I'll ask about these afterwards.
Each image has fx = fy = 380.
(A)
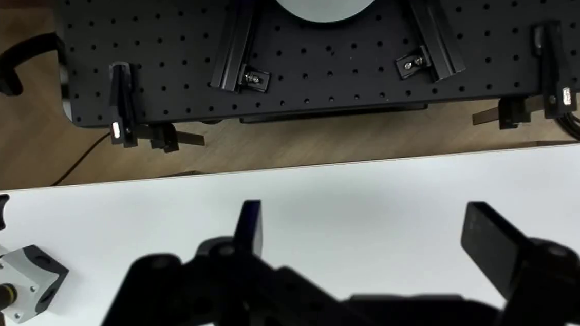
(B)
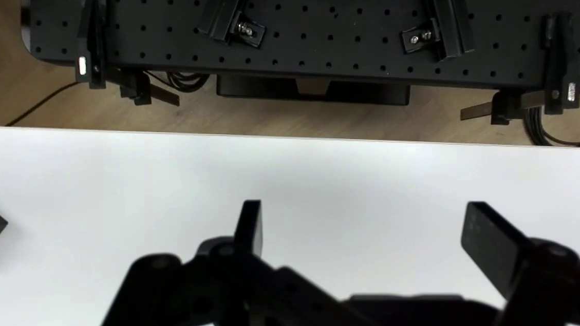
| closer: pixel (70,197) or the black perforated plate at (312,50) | The black perforated plate at (312,50) |
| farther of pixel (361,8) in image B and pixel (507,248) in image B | Pixel (361,8) in image B |
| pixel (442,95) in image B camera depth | 1.216 m |
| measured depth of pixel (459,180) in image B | 0.487 m |
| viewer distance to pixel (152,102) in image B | 1.257 m |
